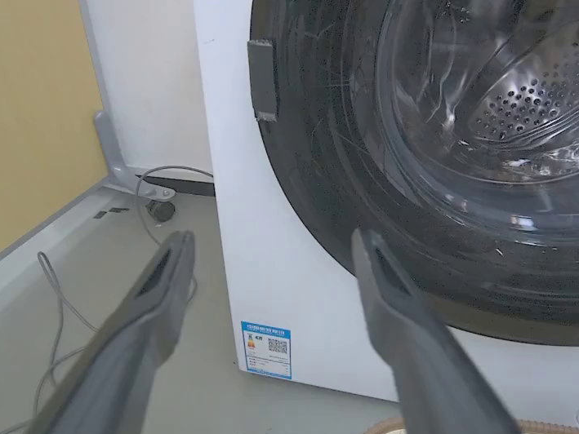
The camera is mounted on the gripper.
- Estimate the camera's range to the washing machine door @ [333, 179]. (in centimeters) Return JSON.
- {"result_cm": 36.3}
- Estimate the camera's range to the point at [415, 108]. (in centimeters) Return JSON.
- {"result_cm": 36.8}
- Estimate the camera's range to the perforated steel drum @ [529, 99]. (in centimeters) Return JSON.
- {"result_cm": 35.4}
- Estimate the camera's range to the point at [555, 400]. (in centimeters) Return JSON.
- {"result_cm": 48.0}
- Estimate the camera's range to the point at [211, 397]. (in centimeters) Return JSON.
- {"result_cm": 60.5}
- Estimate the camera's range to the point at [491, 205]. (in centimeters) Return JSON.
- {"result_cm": 39.6}
